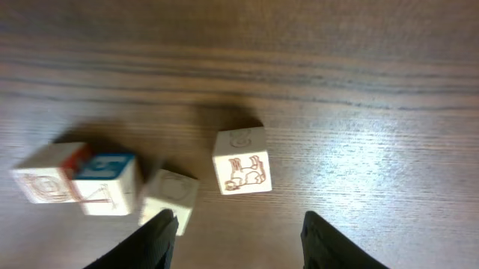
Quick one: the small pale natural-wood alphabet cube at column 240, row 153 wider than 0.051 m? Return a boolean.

False

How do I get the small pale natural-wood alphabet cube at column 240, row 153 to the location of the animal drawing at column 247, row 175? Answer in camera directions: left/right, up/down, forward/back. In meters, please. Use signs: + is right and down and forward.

(0.004, 0.013, 0.007)

